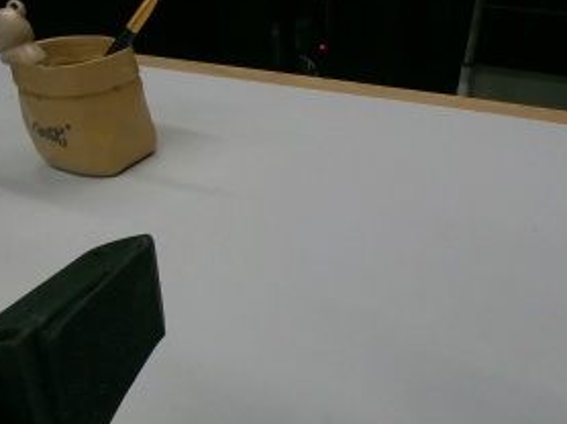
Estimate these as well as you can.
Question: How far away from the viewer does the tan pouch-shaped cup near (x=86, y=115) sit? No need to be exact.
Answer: 28 centimeters from the camera.

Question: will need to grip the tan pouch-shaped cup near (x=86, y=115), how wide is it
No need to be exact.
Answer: My estimate is 8 centimeters.

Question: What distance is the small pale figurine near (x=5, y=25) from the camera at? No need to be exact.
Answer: It's 26 centimeters away.

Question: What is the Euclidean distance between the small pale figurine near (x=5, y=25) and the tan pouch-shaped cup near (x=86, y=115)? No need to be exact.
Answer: roughly 7 centimeters

